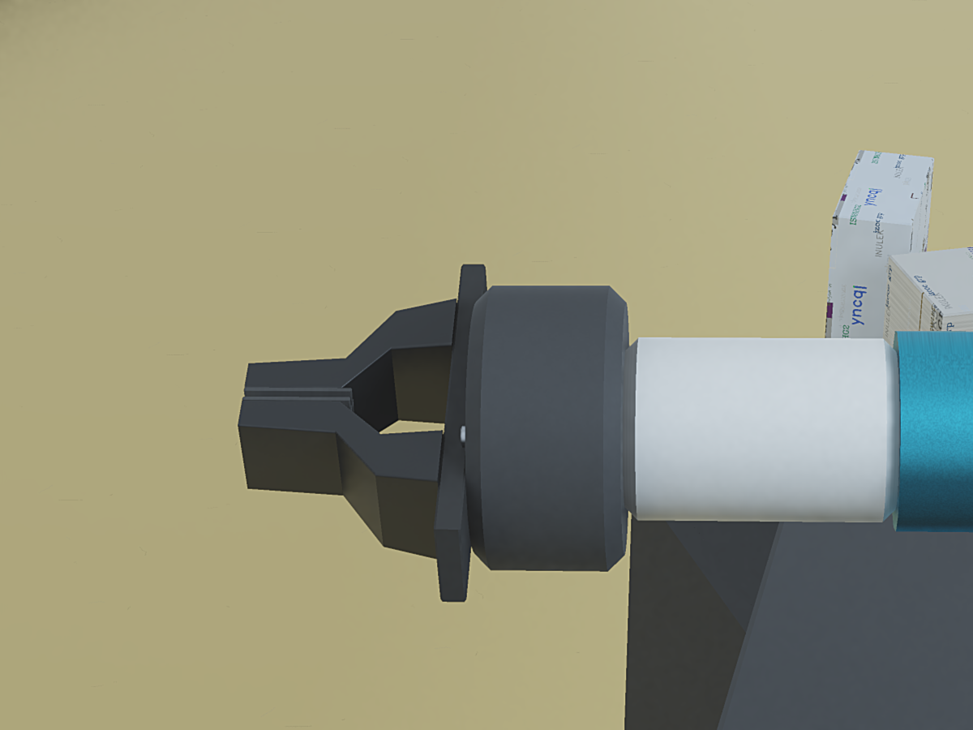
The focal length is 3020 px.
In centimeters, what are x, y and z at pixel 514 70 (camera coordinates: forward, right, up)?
(380.1, 3.5, 37.1)

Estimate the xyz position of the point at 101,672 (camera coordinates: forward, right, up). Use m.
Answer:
(2.546, -0.324, -0.259)

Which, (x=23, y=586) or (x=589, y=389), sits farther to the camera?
(x=23, y=586)

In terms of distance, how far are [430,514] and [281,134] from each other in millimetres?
2948

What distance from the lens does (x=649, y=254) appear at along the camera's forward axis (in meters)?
3.307

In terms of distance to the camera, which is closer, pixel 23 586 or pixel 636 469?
pixel 636 469

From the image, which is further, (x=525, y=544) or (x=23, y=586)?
(x=23, y=586)

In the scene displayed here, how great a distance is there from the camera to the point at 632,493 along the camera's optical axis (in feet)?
2.262

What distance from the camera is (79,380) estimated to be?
3028 millimetres

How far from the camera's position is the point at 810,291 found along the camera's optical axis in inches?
126.97

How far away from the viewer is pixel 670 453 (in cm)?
68.2

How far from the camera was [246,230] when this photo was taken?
11.010ft

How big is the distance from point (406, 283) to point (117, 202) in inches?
15.51

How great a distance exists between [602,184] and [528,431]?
281.8 centimetres

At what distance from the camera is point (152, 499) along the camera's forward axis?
2.812 meters

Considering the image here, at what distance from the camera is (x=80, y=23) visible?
394.1 cm

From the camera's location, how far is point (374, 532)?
698mm

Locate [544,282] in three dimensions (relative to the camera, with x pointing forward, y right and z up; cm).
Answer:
(324.0, 6.2, 8.8)

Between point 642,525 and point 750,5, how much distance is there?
2448 mm

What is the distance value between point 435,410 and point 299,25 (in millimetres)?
3255

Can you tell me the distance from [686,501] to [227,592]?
6.562 feet
